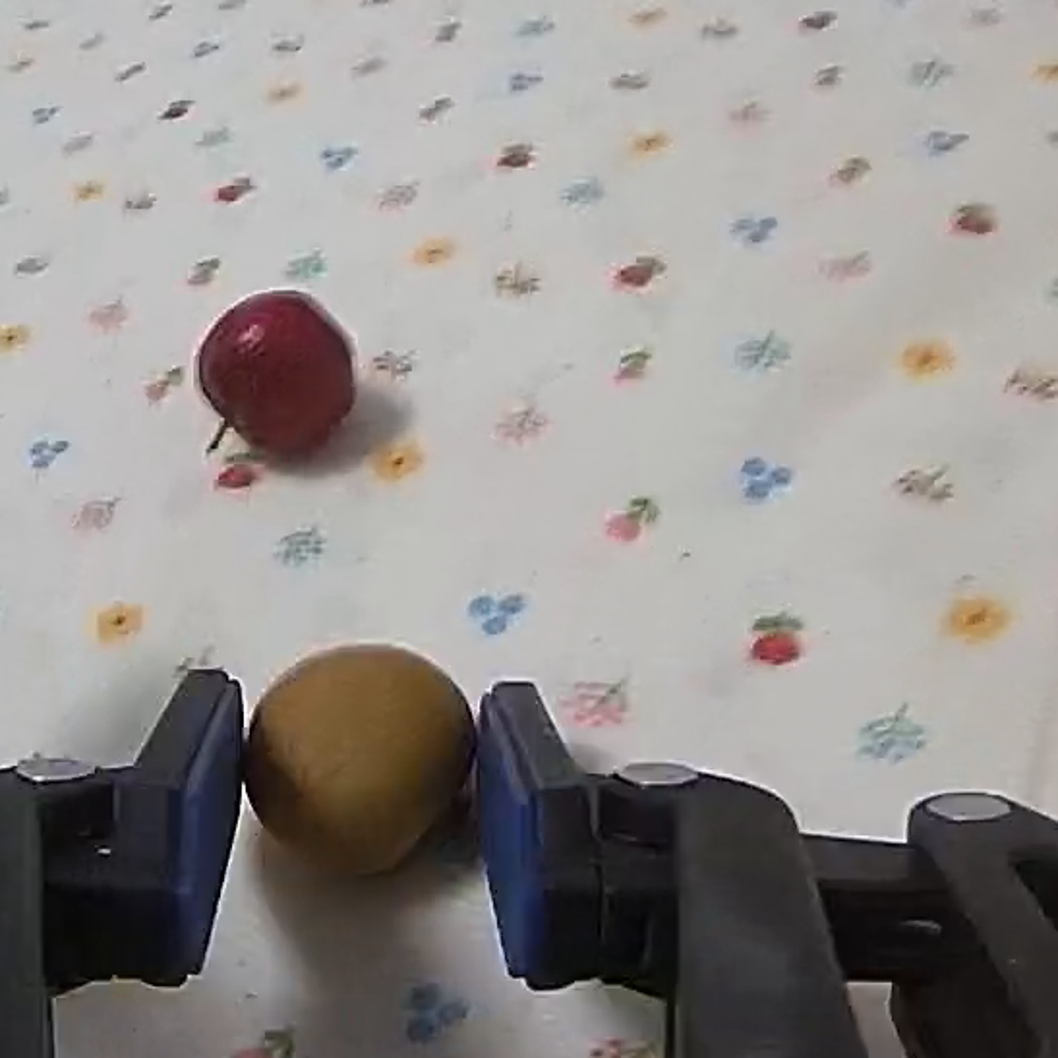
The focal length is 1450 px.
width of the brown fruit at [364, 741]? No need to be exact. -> 23 mm
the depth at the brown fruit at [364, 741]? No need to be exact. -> 144 mm
